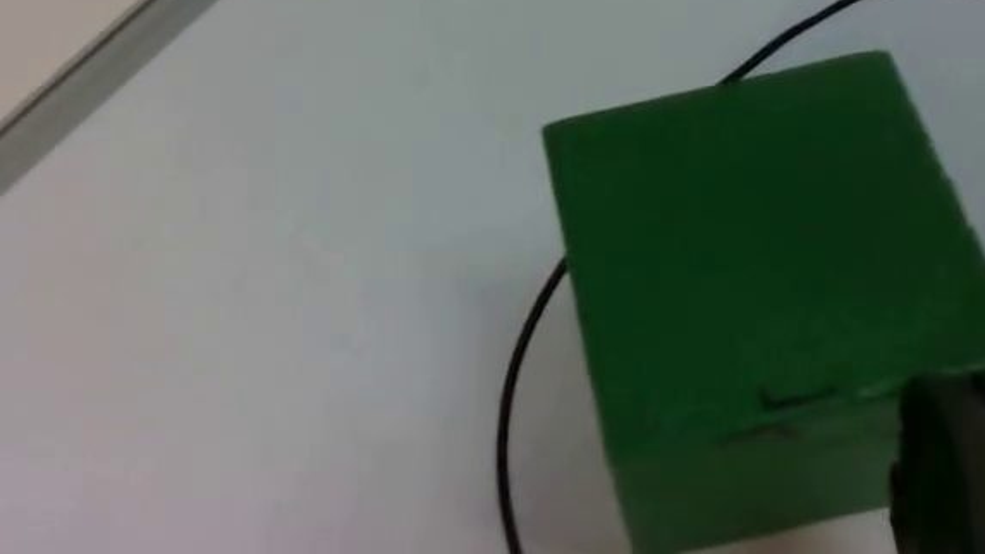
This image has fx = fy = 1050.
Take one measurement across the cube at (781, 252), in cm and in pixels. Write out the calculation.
Real size: about 6.6 cm
Endpoints: (743, 82), (841, 515)
Size in pixels = sqrt((841 - 743)^2 + (515 - 82)^2) = 444 px
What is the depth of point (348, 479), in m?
0.181
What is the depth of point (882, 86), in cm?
14.6
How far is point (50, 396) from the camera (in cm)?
19.9
